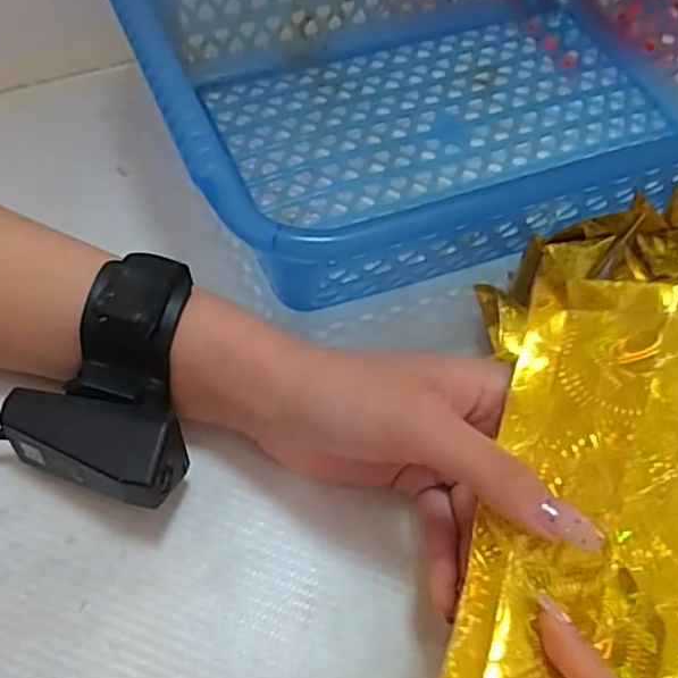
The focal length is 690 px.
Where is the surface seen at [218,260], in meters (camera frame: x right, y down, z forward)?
(-0.064, -0.039, 0.356)

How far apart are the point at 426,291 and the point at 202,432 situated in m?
0.133

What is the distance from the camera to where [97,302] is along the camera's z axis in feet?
0.804

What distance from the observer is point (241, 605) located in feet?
0.846

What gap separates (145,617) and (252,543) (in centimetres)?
5.0

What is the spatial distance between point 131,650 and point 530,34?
426 mm

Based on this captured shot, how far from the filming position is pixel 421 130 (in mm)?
410

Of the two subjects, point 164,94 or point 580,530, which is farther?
point 164,94

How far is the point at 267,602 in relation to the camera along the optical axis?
25.9cm

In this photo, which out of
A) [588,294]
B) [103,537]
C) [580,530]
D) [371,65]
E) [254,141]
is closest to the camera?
[580,530]

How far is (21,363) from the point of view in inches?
11.08

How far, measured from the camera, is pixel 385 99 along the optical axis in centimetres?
42.4

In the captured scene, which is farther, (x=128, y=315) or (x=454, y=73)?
(x=454, y=73)

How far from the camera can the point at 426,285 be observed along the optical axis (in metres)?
0.349

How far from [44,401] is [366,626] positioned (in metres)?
0.152

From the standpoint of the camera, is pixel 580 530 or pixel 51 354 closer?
pixel 580 530

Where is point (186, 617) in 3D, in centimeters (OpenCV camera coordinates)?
(-6.0, 10.8, 25.3)

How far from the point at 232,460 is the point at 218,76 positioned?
0.244 m

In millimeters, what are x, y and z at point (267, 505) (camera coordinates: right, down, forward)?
(-31, 71, 282)

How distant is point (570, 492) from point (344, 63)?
12.37 inches

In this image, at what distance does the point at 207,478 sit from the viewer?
0.284 meters

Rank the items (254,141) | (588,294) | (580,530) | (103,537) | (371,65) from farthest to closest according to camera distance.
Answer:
(371,65)
(254,141)
(103,537)
(588,294)
(580,530)

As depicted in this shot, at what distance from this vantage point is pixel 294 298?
12.46 inches
